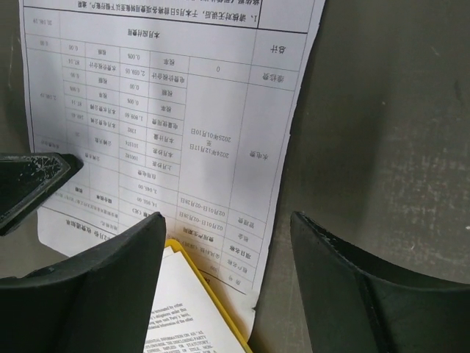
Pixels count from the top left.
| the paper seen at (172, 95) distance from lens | 173 mm |
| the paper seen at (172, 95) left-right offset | 34 mm left |
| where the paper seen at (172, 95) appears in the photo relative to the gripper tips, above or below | above |
